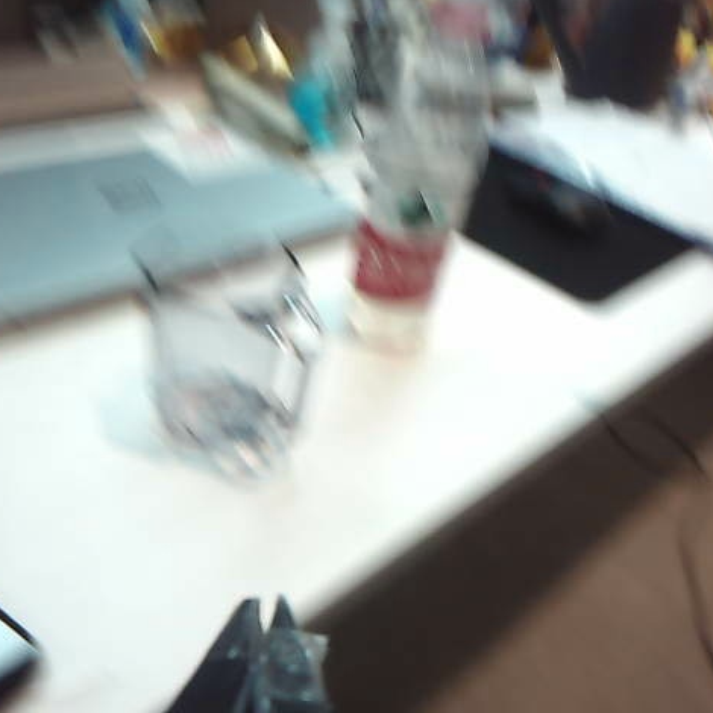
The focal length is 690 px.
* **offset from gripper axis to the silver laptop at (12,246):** 214 millimeters to the left / 89 millimeters down.
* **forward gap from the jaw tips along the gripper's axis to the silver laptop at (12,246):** 385 millimeters.
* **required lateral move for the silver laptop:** Left.
